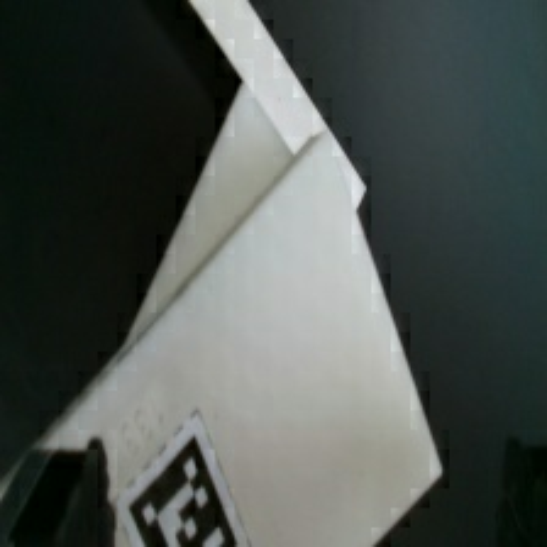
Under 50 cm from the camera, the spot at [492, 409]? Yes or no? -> yes
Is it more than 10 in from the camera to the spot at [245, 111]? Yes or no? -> no
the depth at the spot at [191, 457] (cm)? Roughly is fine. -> The spot at [191, 457] sits about 10 cm away.
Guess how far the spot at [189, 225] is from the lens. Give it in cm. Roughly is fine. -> About 12 cm from the camera.
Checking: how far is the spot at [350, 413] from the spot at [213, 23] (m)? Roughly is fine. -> approx 0.16 m
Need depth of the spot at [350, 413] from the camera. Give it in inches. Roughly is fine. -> The camera is 4 in from the spot at [350, 413].
